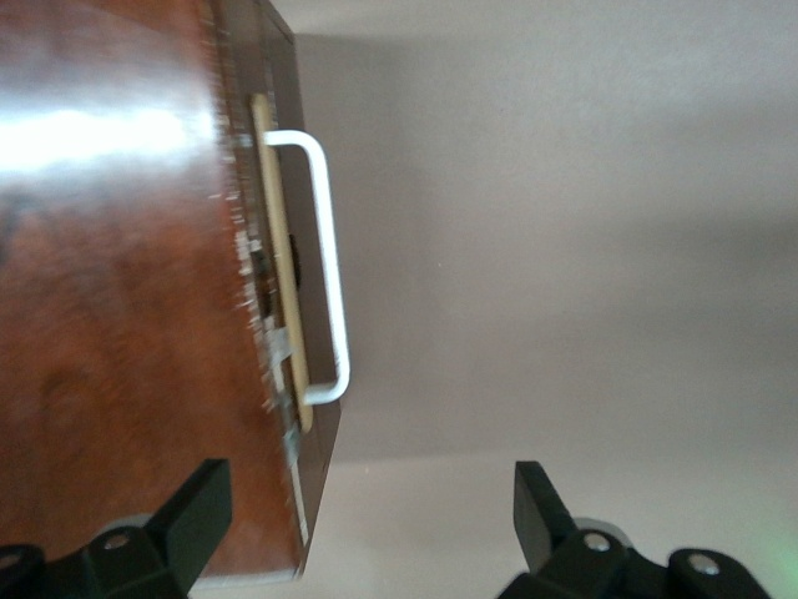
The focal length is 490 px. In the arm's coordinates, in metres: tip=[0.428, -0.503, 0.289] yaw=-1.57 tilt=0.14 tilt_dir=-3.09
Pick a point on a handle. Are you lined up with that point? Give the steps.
Handle: pixel (327, 263)
Where the gripper would land: (389, 297)
Gap right in the picture ~ -0.032 m
Gap up in the picture ~ 0.057 m
Picture right, in the arm's axes = (cos(yaw), sin(yaw)) = (cos(-1.57), sin(-1.57)) = (0.001, -1.000)
Picture up, in the arm's axes = (-sin(yaw), cos(yaw)) = (1.000, 0.001)
Move = gap right * picture right + gap up * picture up = -0.032 * (0.001, -1.000) + 0.057 * (1.000, 0.001) = (0.057, 0.032) m
Goal = tip + move = (0.428, -0.503) + (0.057, 0.032) = (0.485, -0.471) m
Distance to move = sqrt(0.057**2 + 0.032**2) = 0.065 m
Lined up (within 0.02 m)? 0.065 >= 0.02, so no
